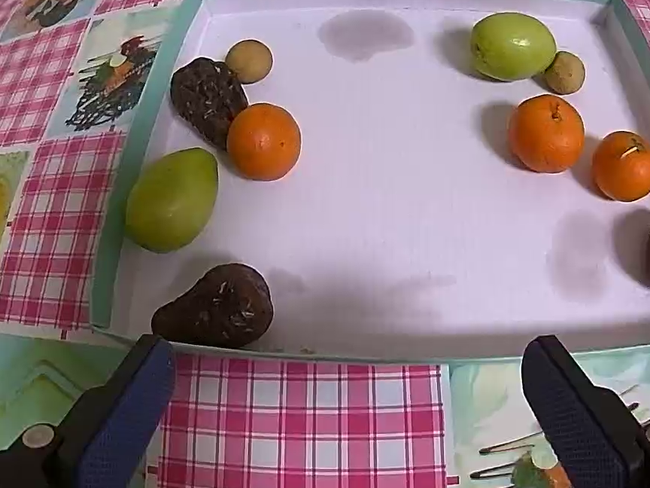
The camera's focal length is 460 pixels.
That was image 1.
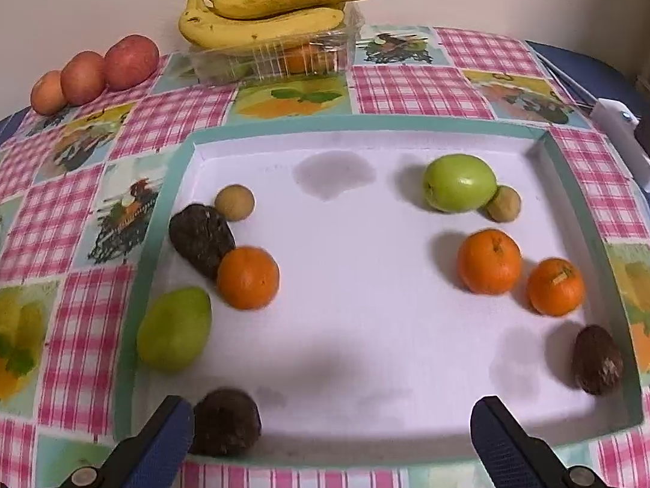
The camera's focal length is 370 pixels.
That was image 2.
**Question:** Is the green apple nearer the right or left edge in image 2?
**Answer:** right

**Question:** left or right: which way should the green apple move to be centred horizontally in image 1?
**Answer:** left

